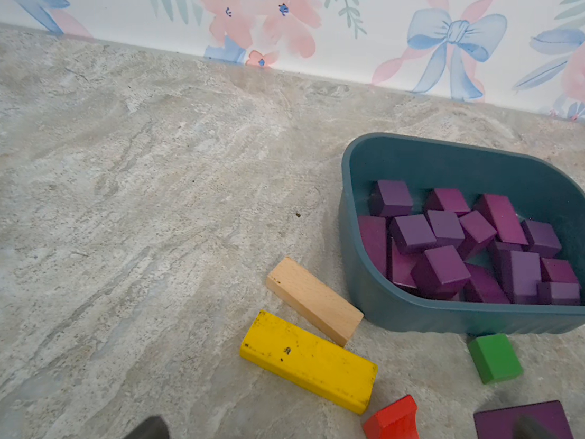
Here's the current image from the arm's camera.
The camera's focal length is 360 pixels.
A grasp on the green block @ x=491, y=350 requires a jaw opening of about 3.3 centimeters.
